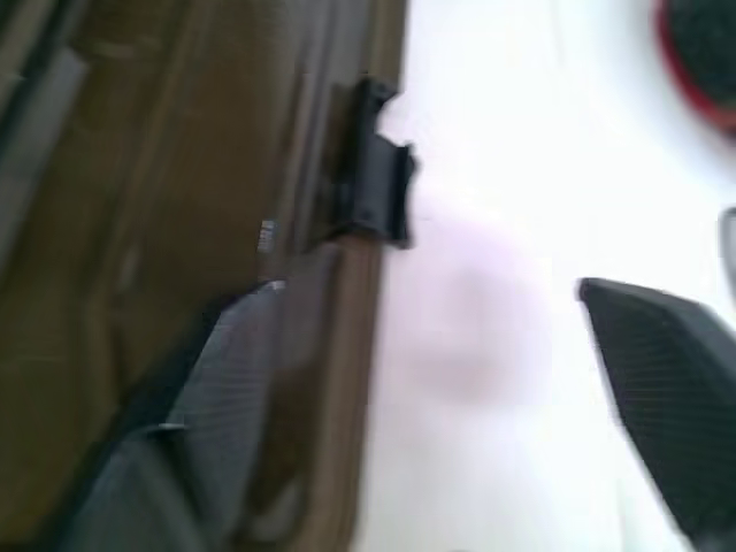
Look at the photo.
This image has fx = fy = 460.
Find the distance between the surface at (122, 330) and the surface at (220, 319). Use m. About 0.027 metres.
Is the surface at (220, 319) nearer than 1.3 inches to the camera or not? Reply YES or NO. NO
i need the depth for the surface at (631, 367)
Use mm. Close to 80 millimetres.
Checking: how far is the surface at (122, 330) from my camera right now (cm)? Around 8.7 centimetres.
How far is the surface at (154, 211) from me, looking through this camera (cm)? 9.6 centimetres or so.
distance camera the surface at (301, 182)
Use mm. The depth is 120 millimetres.
